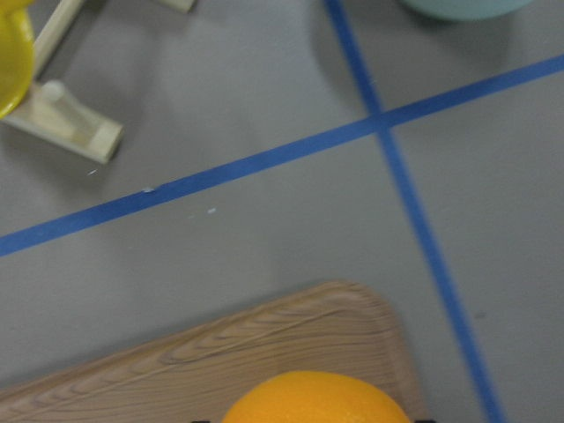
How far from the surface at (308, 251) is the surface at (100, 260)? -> My estimate is 0.109 m.
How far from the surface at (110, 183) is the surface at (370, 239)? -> My estimate is 0.145 m.
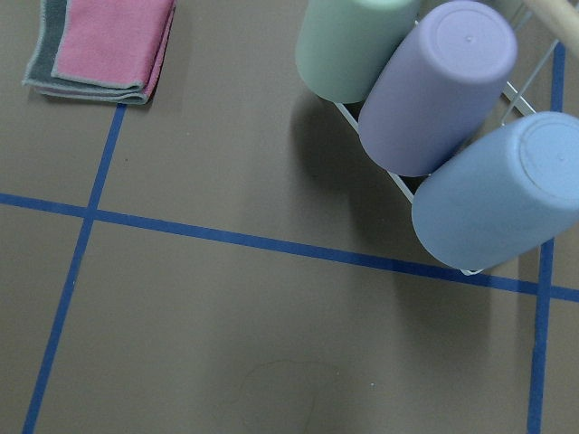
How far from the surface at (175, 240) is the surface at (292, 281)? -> My estimate is 0.112 m.
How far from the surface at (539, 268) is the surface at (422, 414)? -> My estimate is 0.151 m.
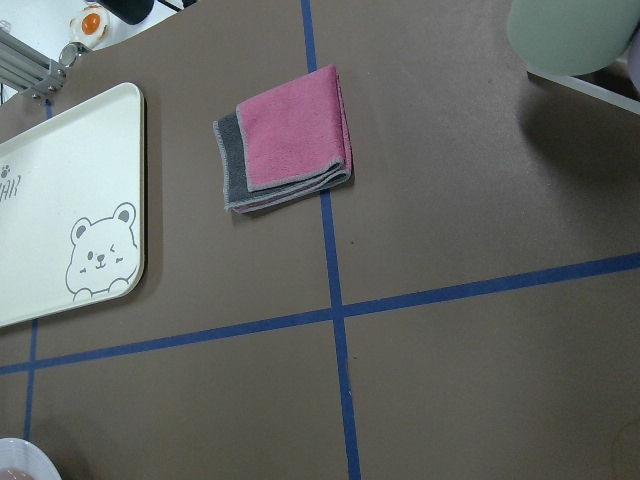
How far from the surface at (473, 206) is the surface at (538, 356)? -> My estimate is 0.118 m.
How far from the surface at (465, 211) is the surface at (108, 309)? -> My estimate is 0.385 m.
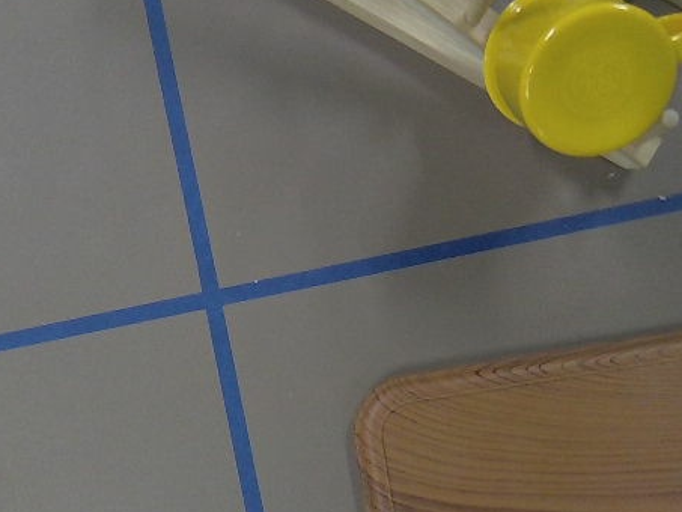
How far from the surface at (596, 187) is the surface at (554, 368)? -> My estimate is 0.108 m.
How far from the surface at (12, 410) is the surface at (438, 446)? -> My estimate is 0.244 m.
